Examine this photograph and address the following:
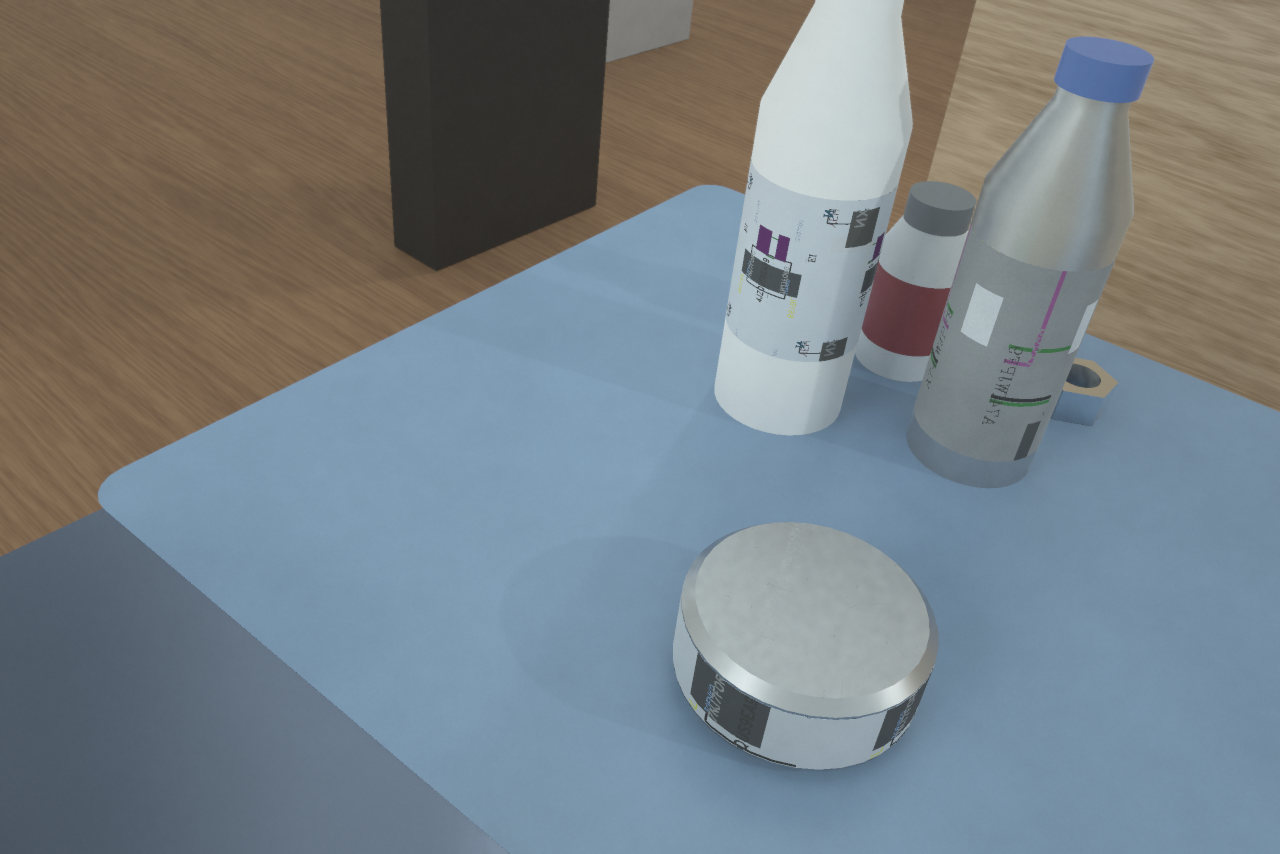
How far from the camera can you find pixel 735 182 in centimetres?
228.2

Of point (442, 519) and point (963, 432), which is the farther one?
point (963, 432)

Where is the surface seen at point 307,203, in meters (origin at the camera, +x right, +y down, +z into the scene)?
(-0.641, -0.431, 2.031)

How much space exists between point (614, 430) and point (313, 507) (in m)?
0.132

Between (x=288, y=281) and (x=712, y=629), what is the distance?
162.6 centimetres

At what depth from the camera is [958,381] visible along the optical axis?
0.435m

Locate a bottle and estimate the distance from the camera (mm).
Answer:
(1031, 272), 395 mm

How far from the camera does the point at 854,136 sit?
1.278 ft

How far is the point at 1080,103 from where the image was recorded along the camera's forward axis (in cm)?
37.1

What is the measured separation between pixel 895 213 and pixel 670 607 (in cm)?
198.8

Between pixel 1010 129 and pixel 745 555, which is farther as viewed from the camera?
pixel 1010 129

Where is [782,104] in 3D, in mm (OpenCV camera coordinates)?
(54, -122, 398)

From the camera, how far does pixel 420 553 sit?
0.396 m

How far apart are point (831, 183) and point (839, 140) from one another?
0.017m

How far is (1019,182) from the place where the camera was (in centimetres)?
38.7

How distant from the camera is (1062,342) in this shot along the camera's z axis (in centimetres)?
41.3

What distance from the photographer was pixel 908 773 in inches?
13.31

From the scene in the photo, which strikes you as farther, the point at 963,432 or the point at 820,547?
the point at 963,432
